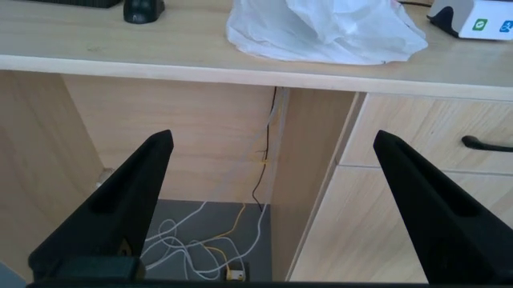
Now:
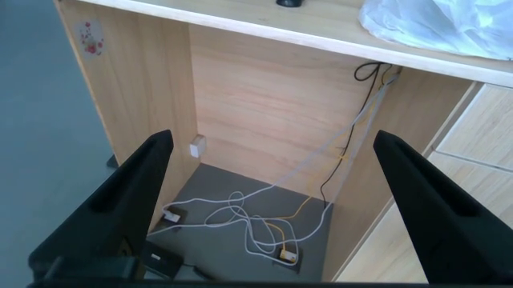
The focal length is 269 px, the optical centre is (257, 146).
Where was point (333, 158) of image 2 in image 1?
[257, 162]
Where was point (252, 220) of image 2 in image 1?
[189, 248]
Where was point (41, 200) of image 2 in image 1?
out of view
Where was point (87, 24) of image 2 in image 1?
out of view
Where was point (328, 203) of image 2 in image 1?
[263, 206]
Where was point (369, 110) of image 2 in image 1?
[279, 110]
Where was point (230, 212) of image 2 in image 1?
[163, 246]
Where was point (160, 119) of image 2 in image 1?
[40, 169]
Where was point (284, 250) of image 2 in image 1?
[229, 270]
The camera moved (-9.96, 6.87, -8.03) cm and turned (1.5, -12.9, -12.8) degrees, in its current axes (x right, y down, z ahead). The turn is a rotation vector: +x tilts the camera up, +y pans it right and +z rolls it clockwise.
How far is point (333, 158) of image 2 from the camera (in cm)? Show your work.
Same point in image 1: (257, 162)
Lens distortion: small
Corrected for the turn = (257, 162) rotated by (-1.5, 12.9, 12.8) degrees = (314, 176)
Shift in x = 314 − 333 = -19 px
Pixels from centre = 314 − 257 = 57 px
Depth = (focal length × move right − pixels from centre × move ahead) ÷ shift = (269 × (-9.96) − 57 × (-8.03)) ÷ (-19) = (-2679.24 − (-457.71)) ÷ (-19) = -2221.53 ÷ (-19) = 116.9 cm
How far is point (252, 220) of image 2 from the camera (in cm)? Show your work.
Same point in image 1: (189, 248)
Lens distortion: small
Corrected for the turn = (189, 248) rotated by (-1.5, 12.9, 12.8) degrees = (229, 241)
Shift in x = 229 − 252 = -23 px
Pixels from centre = 229 − 257 = -28 px
Depth = (focal length × move right − pixels from centre × move ahead) ÷ shift = (269 × (-9.96) − (-28) × (-8.03)) ÷ (-23) = (-2679.24 − 224.84) ÷ (-23) = -2904.08 ÷ (-23) = 126.3 cm
